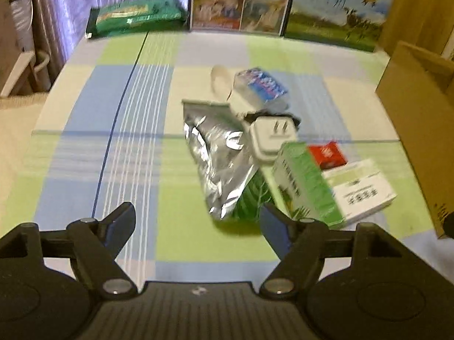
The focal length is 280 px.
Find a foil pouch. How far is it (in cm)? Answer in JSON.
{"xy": [236, 190], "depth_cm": 27.8}
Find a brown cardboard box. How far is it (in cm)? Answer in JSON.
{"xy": [429, 115], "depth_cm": 31.8}
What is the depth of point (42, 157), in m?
0.334
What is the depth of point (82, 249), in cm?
7.6
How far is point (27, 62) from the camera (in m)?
1.064
